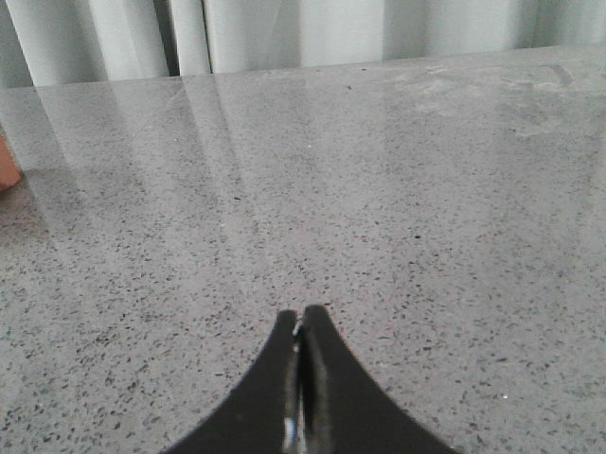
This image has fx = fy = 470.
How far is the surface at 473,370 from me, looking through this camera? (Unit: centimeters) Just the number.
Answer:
18.1
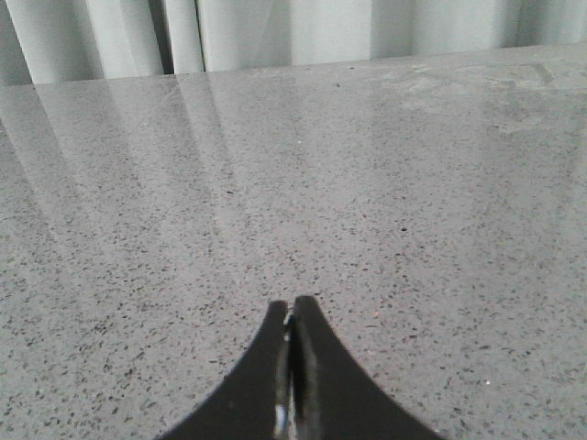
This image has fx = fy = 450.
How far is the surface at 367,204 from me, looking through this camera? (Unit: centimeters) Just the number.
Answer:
29.0
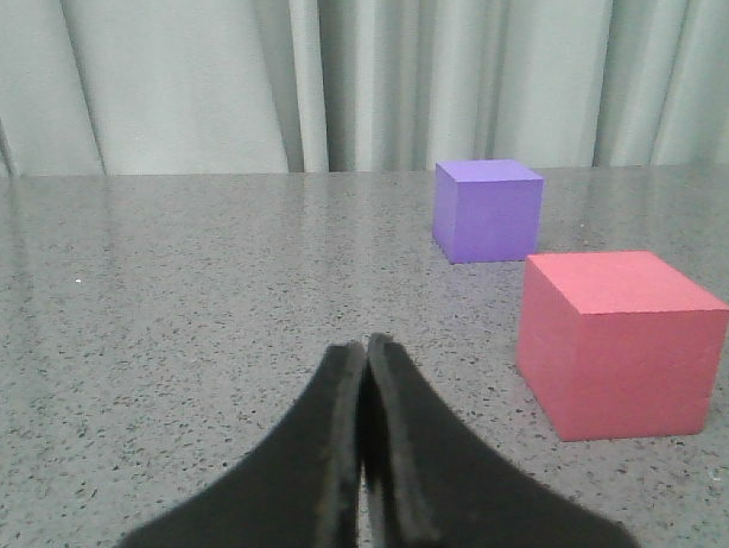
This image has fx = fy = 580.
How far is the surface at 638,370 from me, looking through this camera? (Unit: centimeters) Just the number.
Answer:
23.1
